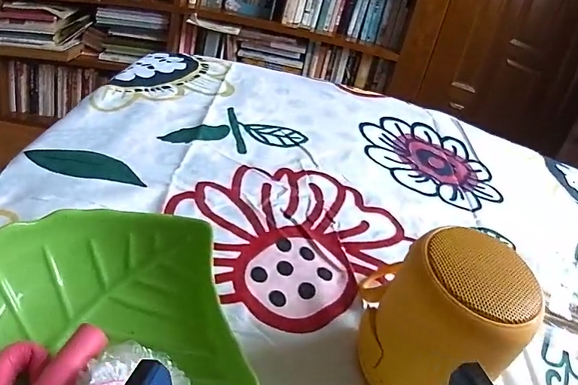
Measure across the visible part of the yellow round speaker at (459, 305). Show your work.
Physical span ≈ 9.5 cm
Edge pixels: (366, 379), (520, 257)
Apparent span = sqrt((520 - 366)^2 + (379 - 257)^2) = 196 px
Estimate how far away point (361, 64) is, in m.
1.556
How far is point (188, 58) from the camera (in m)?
0.525
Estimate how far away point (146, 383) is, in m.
0.099
